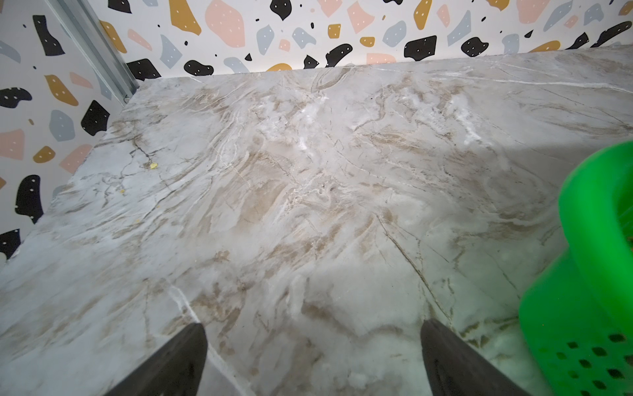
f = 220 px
Alignment to the basket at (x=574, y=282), two components please: lateral and vertical. Answer: The end effector points straight at the basket after shifting 11.7 centimetres to the right and 1.5 centimetres up.
After a 2.6 centimetres push forward along its pointing axis, is the end effector still shy of the basket? Answer: No
